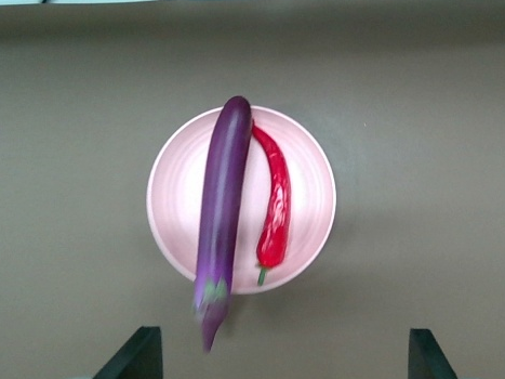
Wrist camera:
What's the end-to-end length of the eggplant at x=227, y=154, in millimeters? 249 mm.
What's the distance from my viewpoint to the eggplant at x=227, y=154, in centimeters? 41.0 cm.
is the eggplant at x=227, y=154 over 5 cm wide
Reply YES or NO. NO.
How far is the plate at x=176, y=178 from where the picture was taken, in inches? 17.8 in.
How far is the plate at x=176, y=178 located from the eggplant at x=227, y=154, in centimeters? 8.1 cm.
